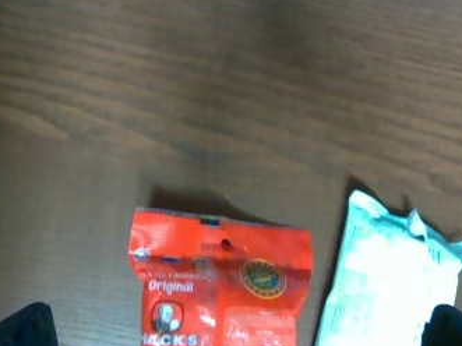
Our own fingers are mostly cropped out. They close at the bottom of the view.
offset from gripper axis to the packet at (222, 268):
Left 0.7 cm and down 9.4 cm
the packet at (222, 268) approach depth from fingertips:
13.9 cm
